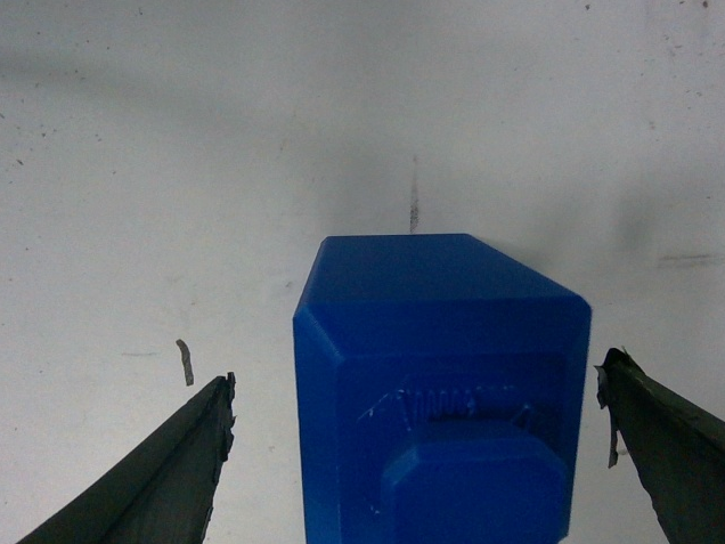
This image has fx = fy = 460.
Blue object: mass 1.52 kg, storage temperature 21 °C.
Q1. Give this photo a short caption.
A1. A blue block-like object sits between two dark gripper fingers on a scuffed pale surface.

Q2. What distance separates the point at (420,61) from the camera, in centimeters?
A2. It's 13.0cm away.

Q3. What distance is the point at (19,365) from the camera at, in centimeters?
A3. 13.9cm.

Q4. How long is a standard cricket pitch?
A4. A standard cricket pitch is 22 yards long, or about 20.12 metres, between the two sets of stumps.

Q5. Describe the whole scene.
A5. A blue, boxy object with angled edges and a raised part on its face sits on a pale surface marked with specks and scuffs. Two dark gripper fingers with ragged tips reach in from the lower left and right, on either side of it.

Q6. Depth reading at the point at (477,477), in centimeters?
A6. Maybe 5.8cm.

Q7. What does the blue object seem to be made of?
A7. It seems to be made of plastic.

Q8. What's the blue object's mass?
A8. The blue object's mass is 1.52 kg.

